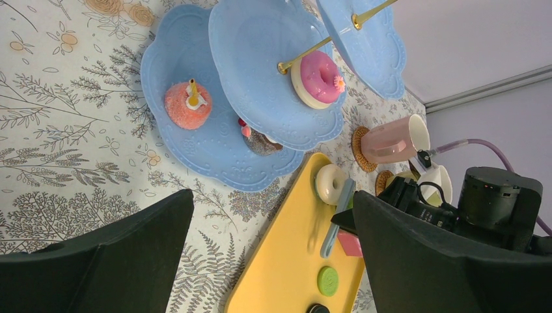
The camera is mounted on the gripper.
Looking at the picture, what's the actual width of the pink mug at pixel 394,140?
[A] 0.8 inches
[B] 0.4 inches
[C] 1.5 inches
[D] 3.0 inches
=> [D] 3.0 inches
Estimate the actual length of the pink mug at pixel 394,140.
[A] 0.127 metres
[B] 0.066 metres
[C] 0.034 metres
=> [A] 0.127 metres
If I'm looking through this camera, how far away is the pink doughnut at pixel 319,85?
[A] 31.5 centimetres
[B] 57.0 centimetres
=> [A] 31.5 centimetres
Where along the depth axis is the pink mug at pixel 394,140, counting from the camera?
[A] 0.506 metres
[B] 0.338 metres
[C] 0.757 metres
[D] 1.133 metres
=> [A] 0.506 metres
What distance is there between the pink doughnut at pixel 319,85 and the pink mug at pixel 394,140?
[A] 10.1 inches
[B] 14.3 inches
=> [A] 10.1 inches
